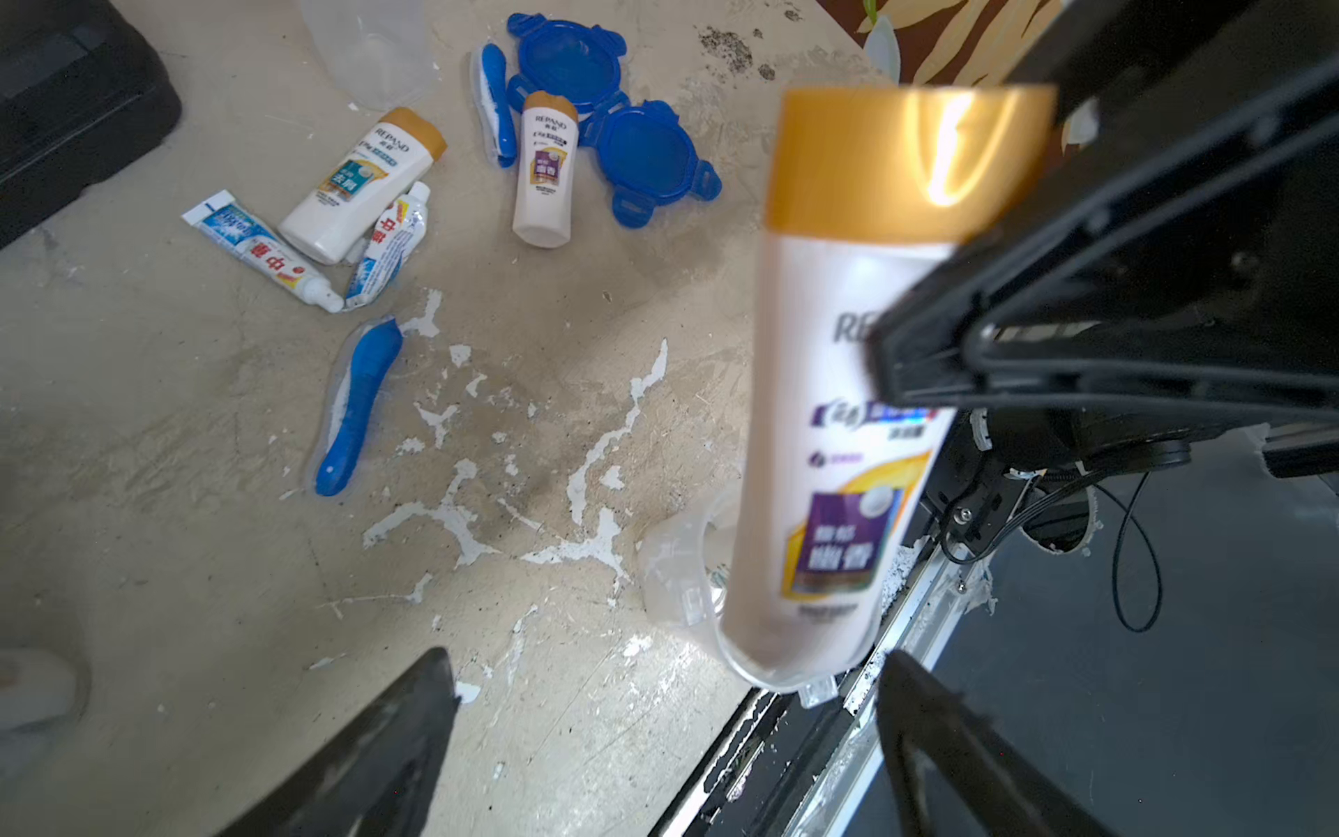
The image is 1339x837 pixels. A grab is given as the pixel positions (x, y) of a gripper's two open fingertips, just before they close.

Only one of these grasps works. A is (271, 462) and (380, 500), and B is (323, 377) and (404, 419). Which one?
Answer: B

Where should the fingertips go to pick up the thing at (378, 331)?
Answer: [[329, 398], [393, 413]]

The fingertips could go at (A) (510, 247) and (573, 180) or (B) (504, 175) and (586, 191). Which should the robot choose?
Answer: B

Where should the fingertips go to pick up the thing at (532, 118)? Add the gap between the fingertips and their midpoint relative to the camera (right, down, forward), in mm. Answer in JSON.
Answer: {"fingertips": [[509, 167], [581, 197]], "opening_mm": 56, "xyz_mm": [-91, -166, 359]}

